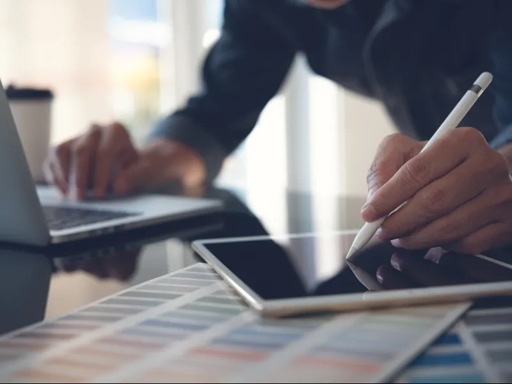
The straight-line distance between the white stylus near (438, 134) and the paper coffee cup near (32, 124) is 605 mm.
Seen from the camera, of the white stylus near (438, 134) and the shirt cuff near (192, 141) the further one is the shirt cuff.
